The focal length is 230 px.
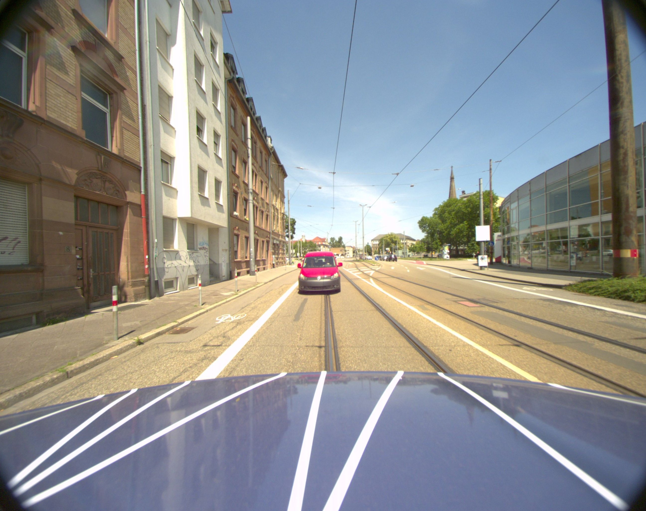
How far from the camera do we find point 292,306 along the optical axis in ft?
25.8

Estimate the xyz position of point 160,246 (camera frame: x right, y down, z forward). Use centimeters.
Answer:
(-668, -47, 925)

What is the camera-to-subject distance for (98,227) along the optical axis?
709 centimetres

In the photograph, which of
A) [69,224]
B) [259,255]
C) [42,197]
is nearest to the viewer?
[42,197]

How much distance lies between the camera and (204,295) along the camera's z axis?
10305 millimetres

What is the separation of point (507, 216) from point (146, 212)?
108ft

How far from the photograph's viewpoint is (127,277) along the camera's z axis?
7738mm

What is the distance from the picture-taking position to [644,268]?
10.3m

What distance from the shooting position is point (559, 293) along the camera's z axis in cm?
914

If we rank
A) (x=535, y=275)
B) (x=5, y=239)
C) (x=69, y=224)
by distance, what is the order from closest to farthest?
(x=5, y=239)
(x=69, y=224)
(x=535, y=275)

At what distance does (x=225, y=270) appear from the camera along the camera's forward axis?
50.9 ft

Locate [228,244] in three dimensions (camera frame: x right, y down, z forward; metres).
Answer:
(-6.66, -0.96, 15.73)

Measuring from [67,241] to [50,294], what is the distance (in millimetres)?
1375

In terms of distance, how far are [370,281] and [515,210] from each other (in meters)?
17.3

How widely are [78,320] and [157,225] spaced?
4.34 metres

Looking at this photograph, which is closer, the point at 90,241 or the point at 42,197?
the point at 42,197

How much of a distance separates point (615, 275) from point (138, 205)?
1661cm

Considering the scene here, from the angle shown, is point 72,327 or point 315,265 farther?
point 315,265

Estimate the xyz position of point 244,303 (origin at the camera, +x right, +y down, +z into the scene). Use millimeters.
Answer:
(-3065, 1752, 8702)

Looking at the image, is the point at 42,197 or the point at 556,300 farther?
the point at 556,300

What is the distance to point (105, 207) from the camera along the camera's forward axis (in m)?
7.19

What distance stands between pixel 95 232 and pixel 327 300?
25.5ft

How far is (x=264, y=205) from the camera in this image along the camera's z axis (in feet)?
83.9
